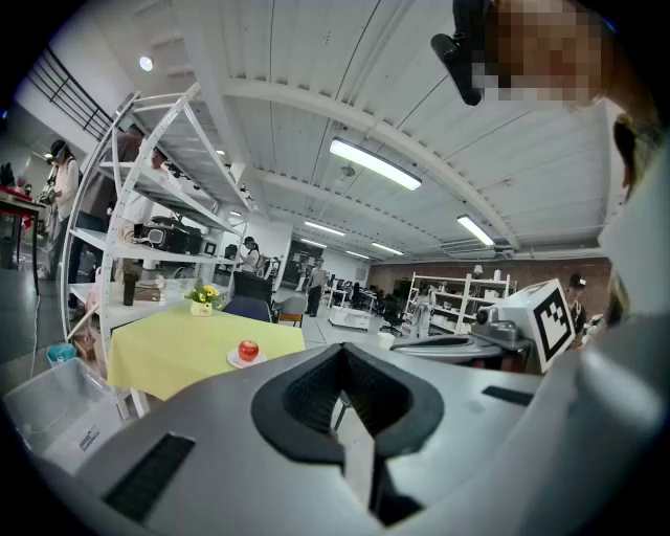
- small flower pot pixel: [201, 302]
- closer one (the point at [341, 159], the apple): apple
